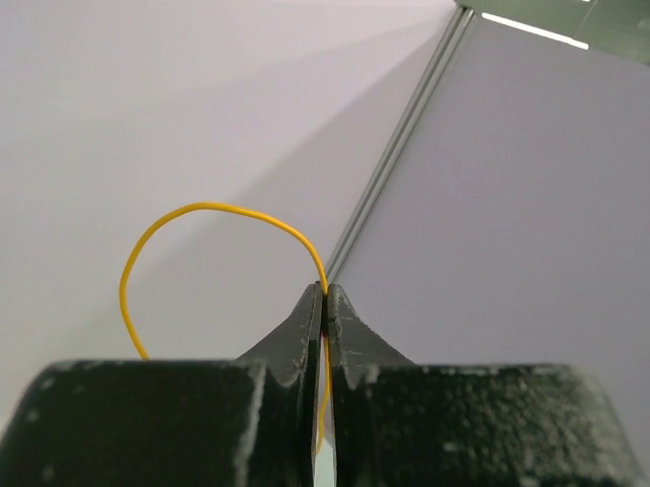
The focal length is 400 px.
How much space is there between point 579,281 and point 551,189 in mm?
166

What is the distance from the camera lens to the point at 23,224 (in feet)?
1.45

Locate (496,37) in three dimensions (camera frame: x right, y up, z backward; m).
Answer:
(0.321, 0.402, -0.753)

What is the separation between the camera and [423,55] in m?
0.79

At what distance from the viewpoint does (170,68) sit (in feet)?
1.51

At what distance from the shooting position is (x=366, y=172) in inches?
34.35

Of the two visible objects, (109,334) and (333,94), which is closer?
(109,334)

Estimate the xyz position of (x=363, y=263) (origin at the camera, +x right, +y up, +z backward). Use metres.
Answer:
(0.081, -0.039, -0.936)

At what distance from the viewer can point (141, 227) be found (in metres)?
0.55

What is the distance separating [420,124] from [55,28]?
0.66m

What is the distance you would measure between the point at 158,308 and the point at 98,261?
154 millimetres

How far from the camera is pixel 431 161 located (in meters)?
0.83

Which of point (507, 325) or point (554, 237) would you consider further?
point (507, 325)

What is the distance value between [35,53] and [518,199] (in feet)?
2.38

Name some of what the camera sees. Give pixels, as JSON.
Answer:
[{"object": "thin yellow wire", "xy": [203, 208]}]

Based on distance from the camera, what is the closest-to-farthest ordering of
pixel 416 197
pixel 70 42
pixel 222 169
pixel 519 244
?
pixel 70 42, pixel 222 169, pixel 519 244, pixel 416 197

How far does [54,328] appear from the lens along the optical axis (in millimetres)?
538

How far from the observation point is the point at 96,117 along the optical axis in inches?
17.12
